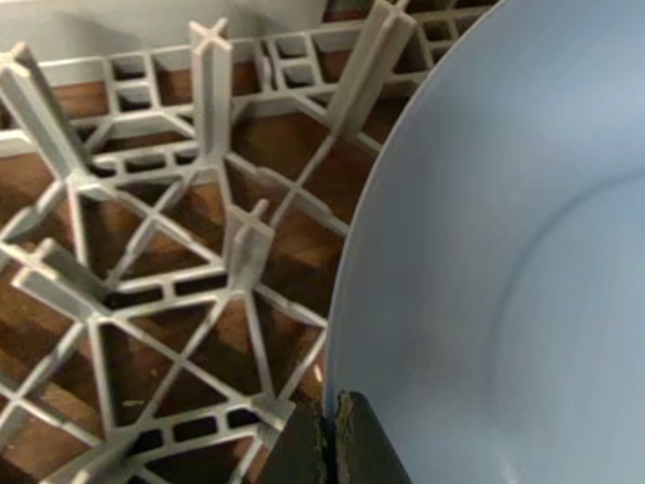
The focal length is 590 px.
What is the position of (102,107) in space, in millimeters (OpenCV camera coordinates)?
(-87, -53, 230)

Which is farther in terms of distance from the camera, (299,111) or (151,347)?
(299,111)

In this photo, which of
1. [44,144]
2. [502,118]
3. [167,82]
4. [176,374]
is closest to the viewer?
[502,118]

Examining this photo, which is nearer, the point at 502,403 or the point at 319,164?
the point at 502,403

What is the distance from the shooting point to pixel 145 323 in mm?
214

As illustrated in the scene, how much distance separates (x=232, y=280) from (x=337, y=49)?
11.5 cm

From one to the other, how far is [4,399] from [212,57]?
14.2cm

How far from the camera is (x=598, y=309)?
144 millimetres

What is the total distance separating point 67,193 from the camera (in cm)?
21.8

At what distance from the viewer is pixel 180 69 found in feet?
0.794

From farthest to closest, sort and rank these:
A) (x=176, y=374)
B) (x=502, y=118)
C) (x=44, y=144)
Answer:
(x=176, y=374), (x=44, y=144), (x=502, y=118)

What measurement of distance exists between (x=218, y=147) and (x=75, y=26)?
67mm

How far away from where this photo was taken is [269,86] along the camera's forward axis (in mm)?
242

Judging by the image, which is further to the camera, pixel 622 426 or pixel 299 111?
pixel 299 111

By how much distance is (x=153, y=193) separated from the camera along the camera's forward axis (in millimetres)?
228

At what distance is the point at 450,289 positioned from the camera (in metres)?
0.138

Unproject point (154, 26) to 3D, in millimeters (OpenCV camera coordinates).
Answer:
(-64, -82, 222)

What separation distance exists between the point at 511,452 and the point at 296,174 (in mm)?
140

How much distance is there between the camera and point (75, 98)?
230mm

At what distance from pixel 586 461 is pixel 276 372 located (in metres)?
0.114

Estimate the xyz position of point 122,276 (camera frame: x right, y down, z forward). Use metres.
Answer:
(-0.074, 0.013, 0.216)

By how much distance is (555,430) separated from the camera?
140 mm

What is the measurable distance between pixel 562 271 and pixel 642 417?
0.128 feet
